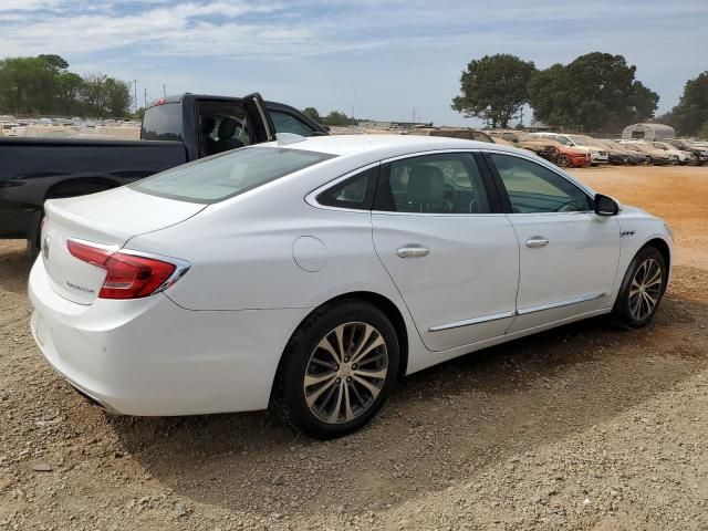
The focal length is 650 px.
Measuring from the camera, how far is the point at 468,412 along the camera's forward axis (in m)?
3.74

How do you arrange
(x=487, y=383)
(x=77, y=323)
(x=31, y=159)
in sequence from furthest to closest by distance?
(x=31, y=159) > (x=487, y=383) > (x=77, y=323)

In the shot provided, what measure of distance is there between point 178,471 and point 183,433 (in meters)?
0.38

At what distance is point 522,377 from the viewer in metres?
4.28

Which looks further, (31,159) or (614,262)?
(31,159)

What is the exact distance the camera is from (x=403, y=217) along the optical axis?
355cm

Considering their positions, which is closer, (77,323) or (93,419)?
(77,323)

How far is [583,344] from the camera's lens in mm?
4949

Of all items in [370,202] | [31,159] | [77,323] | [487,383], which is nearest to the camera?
[77,323]

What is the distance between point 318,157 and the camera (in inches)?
141

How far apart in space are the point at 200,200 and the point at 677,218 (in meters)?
12.4

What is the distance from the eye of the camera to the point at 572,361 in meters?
4.60

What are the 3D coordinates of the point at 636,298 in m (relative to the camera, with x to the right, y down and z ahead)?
(2.25, 0.26, 5.16)

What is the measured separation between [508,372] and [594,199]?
145cm

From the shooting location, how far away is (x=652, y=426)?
3.61 m

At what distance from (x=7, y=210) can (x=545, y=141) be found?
31246 millimetres

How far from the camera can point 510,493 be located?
294 centimetres

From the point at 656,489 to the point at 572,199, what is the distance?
224 centimetres

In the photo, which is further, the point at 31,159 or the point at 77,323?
the point at 31,159

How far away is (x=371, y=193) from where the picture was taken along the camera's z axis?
3510 mm

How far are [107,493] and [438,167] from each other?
251cm

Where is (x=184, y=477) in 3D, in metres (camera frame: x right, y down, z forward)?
(-0.79, 0.99, 3.02)

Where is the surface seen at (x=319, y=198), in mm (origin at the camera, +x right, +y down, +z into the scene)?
(-177, -340, 3301)
